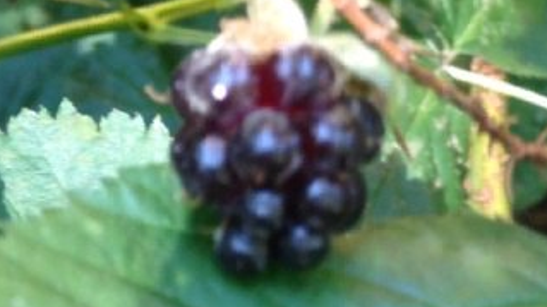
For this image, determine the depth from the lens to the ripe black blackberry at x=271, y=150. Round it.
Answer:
About 19 cm.
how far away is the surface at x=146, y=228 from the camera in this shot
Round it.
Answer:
The depth is 19 cm.
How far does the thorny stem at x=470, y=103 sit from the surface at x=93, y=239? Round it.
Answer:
Best guess: 4 cm.
